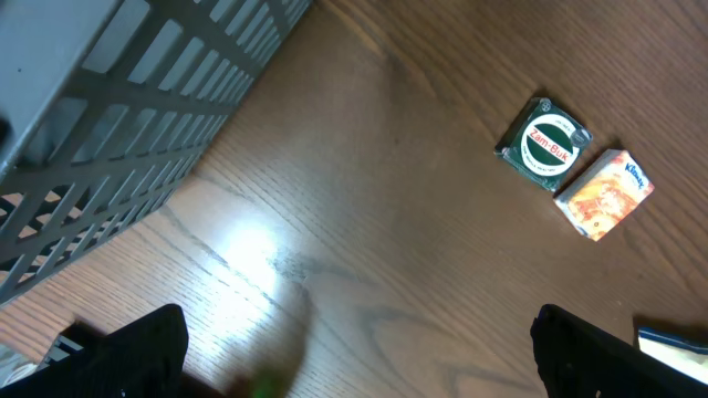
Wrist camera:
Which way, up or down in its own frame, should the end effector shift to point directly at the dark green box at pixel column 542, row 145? down
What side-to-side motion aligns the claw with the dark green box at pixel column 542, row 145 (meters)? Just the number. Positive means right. 0.170
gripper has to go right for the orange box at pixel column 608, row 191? yes
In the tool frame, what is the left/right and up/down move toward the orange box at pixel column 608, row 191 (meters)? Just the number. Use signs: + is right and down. (0.233, 0.066)
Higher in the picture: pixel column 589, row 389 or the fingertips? the fingertips
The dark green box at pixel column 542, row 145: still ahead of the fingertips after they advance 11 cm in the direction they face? yes
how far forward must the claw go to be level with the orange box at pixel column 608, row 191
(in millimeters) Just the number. 229
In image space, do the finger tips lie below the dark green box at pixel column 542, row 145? yes
